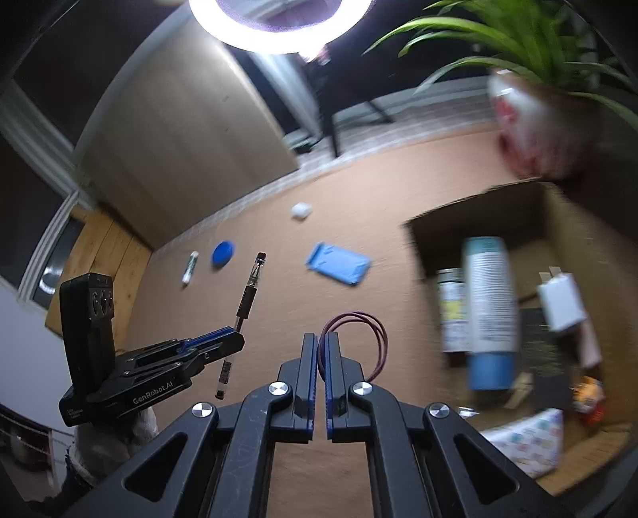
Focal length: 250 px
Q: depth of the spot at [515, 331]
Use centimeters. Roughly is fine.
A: 15 centimeters
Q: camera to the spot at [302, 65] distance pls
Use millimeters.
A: 365 millimeters
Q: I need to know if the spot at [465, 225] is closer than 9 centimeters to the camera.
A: No
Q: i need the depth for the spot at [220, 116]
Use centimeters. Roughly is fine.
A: 37 centimeters
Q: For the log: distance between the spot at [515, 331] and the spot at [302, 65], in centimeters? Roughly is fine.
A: 56 centimeters
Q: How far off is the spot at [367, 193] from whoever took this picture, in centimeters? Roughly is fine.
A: 34 centimeters
